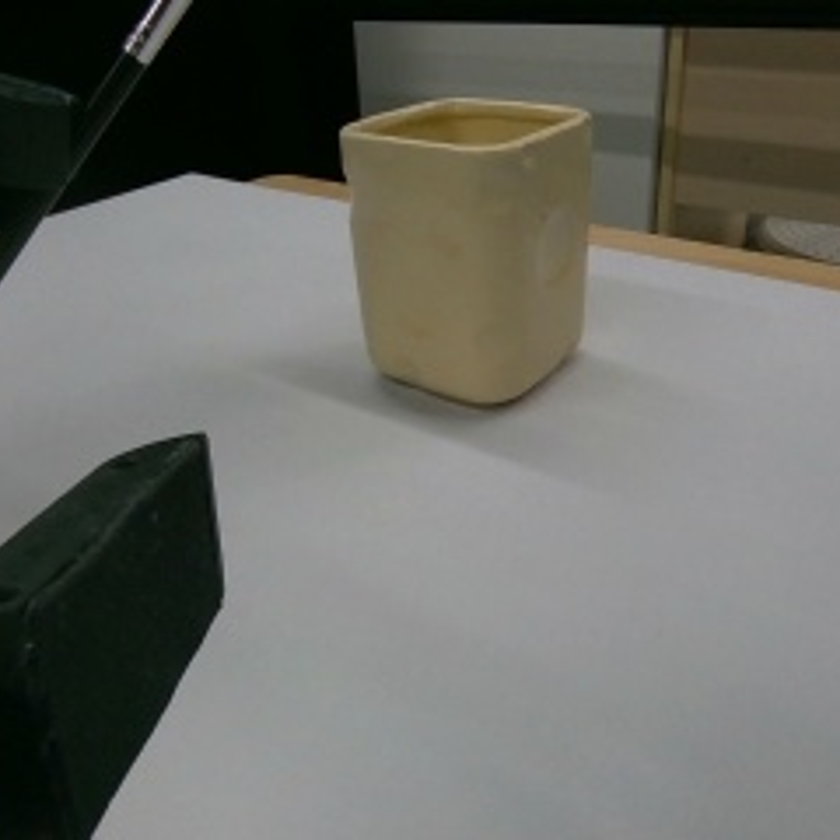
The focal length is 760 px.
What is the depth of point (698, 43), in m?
1.371
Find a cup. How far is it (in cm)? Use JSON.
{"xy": [467, 166], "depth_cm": 26.4}
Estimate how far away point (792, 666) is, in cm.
20.6
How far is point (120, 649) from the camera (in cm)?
7.1
